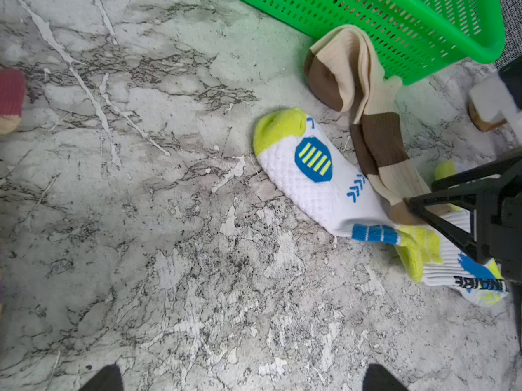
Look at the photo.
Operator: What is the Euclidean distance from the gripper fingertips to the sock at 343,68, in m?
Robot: ~0.305m
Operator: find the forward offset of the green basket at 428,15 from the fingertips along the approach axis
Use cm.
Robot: ~25.2cm
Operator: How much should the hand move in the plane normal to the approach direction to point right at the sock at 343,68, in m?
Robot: right: 0.112m, up: 0.091m
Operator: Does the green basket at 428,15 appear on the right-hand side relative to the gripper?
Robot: yes
